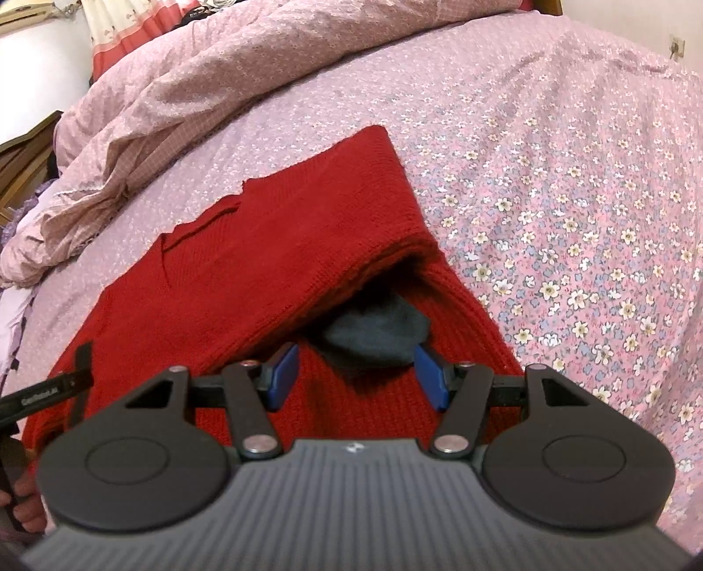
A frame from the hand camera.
Determine the distance from the dark cuff at x=377, y=338 to the sweater at x=272, y=254.
Options: 2 inches | 4 inches
-> 4 inches
Depth order question: does the pink floral bedsheet at x=570, y=196 come after the spot at x=286, y=131 going away from the camera?
Options: No | Yes
-> No
Would you say the spot at x=443, y=348 or the sweater at x=272, y=254 is farther from the camera?
Options: the sweater at x=272, y=254 | the spot at x=443, y=348
-> the sweater at x=272, y=254
Where along the depth axis is the dark cuff at x=377, y=338, counting from the camera?
Options: 2 inches | 6 inches | 4 inches | 3 inches
-> 6 inches
Tell me the distance from the viewpoint to the spot at x=285, y=298.
Options: 3 inches | 15 inches | 7 inches | 32 inches
-> 7 inches
Guess how far the spot at x=111, y=248 is from the lens.
Options: 10 inches | 64 inches | 35 inches | 18 inches
-> 18 inches
Give the range difference of the spot at x=145, y=175 relative to the spot at x=318, y=286.
Options: 11 inches | 16 inches
-> 16 inches
